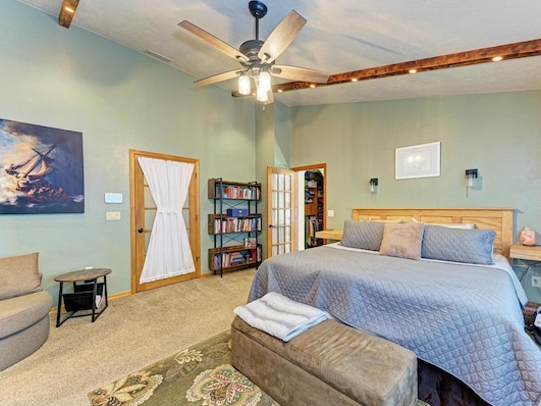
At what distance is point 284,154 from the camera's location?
209 inches

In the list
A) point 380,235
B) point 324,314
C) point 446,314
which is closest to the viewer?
point 446,314

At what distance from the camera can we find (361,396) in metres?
1.22

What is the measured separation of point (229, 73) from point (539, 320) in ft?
12.7

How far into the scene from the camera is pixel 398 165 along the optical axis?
3.84 m

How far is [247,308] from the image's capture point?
2092 millimetres

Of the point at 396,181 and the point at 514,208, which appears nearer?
the point at 514,208

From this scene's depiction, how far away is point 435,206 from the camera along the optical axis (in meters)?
3.47

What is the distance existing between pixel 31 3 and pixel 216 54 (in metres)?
2.02

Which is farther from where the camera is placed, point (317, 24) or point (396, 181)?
point (396, 181)

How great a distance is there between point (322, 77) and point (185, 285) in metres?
3.59

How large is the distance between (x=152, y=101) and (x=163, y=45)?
0.83 metres

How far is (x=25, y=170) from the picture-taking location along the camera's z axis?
3061 millimetres

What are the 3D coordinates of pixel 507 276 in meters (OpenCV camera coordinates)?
(1.98, 0.62, 2.03)

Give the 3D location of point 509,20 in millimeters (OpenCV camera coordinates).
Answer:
(1935, -1468, 1977)

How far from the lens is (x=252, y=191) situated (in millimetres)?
5255

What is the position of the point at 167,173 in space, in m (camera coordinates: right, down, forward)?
(-1.64, -0.47, 4.27)

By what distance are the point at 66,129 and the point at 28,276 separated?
178cm

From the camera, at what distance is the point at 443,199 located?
341 centimetres

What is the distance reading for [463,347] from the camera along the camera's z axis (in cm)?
145

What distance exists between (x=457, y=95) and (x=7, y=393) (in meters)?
5.29

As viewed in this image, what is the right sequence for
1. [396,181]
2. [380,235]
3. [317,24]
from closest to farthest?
[317,24] → [380,235] → [396,181]
